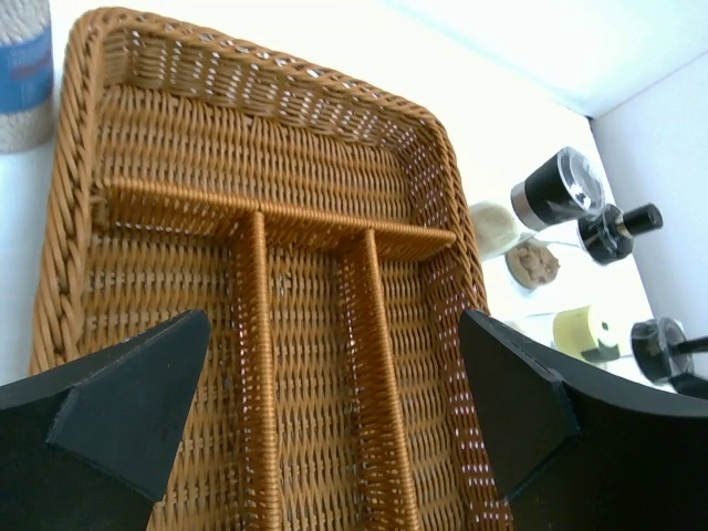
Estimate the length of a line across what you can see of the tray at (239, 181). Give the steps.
Physical span ≈ 29.2 cm
Opposite edges: (41, 270), (479, 268)
Apparent span = √((479 - 41)² + (270 - 268)²) = 438 px
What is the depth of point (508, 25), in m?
0.558
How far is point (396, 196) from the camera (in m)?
0.402
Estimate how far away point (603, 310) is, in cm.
34.8
